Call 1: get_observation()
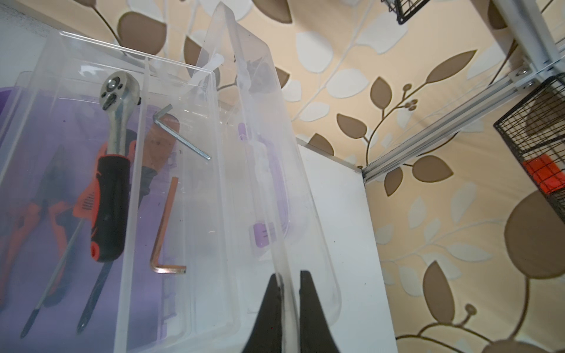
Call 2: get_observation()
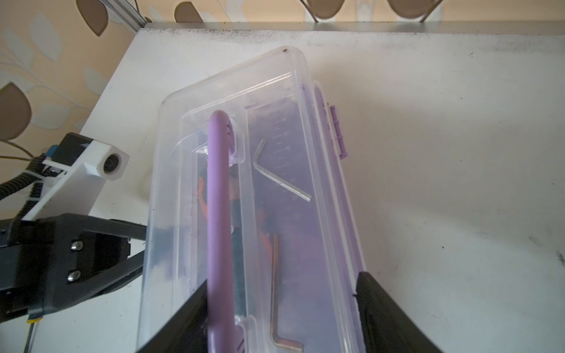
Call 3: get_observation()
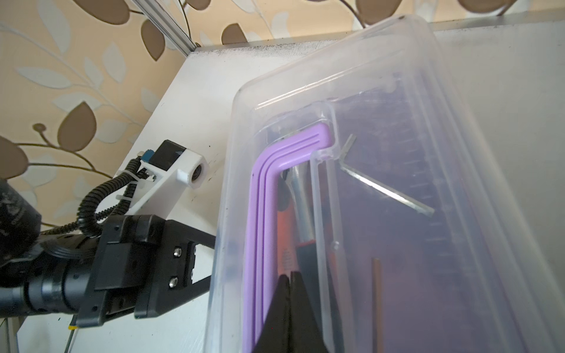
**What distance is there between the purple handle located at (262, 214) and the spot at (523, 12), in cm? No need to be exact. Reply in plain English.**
Straight line: 36 cm.

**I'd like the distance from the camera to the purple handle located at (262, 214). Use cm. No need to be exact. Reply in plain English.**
It's roughly 11 cm from the lens.

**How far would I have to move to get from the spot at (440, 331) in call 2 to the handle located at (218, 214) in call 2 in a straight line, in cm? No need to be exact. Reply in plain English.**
Roughly 22 cm.

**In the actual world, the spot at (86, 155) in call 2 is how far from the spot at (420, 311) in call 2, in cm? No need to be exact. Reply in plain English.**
approx 34 cm

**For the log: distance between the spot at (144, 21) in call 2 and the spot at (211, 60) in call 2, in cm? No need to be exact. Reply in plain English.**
35 cm or so.

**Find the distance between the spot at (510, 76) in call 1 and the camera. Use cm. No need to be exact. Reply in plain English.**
Approximately 39 cm.

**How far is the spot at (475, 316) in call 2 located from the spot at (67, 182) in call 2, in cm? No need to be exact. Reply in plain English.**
roughly 38 cm

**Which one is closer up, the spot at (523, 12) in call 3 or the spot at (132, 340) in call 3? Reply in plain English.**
That would be the spot at (523, 12) in call 3.

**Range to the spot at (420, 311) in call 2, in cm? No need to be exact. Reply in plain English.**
It's 18 cm away.

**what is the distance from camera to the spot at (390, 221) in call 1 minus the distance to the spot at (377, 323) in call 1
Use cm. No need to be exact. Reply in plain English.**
Roughly 17 cm farther from the camera.

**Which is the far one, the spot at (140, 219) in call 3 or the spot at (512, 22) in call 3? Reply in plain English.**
The spot at (512, 22) in call 3 lies farther out.

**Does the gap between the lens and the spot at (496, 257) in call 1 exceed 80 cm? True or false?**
False.

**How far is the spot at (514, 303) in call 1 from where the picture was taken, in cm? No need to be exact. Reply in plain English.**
About 33 cm.

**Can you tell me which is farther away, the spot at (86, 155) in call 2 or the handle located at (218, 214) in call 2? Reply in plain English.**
The spot at (86, 155) in call 2, it's more distant.

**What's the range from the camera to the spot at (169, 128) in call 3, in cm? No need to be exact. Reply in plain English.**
That's 45 cm.

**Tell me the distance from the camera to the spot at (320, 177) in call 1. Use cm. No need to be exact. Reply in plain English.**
I'd say 50 cm.

